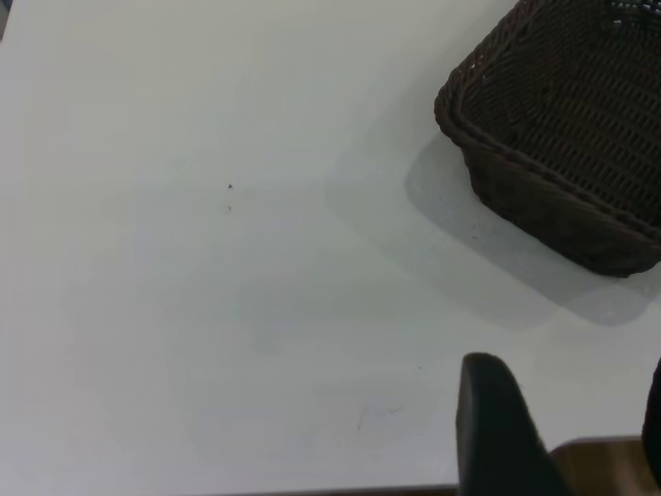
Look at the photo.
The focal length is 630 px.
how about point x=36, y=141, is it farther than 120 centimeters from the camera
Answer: no
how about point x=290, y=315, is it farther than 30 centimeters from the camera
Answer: yes
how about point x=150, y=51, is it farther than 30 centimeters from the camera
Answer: yes
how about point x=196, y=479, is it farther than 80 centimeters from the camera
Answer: no
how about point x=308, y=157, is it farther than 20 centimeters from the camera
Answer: yes
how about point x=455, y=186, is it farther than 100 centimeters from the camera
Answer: no
